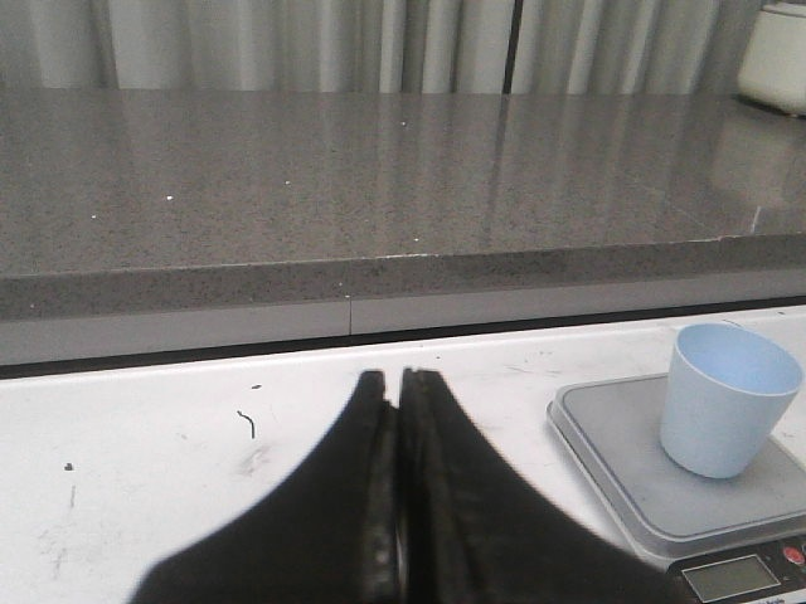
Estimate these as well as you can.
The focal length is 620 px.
Prompt: wondering how long the cup is
Response: 101 mm.

